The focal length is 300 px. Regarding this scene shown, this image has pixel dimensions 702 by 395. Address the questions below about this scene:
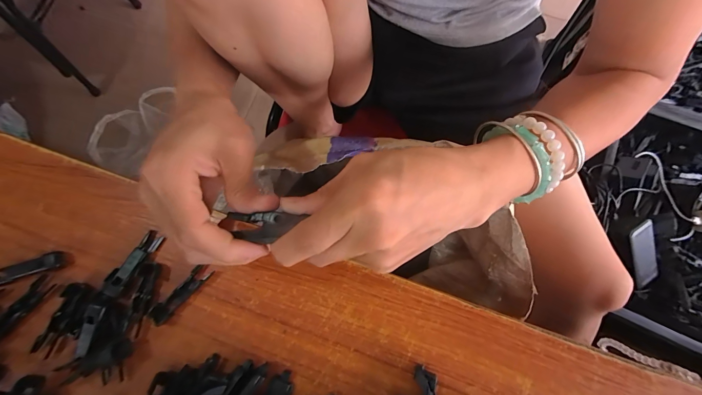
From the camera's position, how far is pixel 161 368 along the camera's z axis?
228 millimetres

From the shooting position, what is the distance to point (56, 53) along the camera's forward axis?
852 millimetres

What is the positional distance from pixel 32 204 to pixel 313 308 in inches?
10.04

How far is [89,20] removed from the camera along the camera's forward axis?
3.373 ft

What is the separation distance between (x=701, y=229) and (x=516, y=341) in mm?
645

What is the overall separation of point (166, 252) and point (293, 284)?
10.9 centimetres

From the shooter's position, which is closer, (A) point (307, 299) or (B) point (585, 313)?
(A) point (307, 299)

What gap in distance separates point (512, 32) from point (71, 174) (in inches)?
17.17

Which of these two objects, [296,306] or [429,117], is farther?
[429,117]

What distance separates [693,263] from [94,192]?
94.2cm

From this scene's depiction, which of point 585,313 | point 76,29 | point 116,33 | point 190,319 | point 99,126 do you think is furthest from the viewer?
point 116,33

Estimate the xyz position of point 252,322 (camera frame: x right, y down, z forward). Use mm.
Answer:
(-78, 99, 236)

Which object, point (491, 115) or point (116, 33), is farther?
point (116, 33)

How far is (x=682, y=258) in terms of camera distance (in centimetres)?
57.4

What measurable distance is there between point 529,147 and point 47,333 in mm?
375

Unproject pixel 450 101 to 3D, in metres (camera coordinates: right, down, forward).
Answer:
(0.130, -0.126, 0.391)

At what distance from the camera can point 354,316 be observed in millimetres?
236

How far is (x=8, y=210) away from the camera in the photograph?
253 mm

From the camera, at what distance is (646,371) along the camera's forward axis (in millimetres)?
224

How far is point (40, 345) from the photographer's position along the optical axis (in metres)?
0.228

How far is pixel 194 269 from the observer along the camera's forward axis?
238 mm

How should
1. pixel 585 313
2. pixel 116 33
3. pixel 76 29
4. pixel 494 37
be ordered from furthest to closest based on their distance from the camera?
pixel 116 33 → pixel 76 29 → pixel 585 313 → pixel 494 37

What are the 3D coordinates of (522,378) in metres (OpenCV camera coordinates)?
(0.130, 0.137, 0.225)
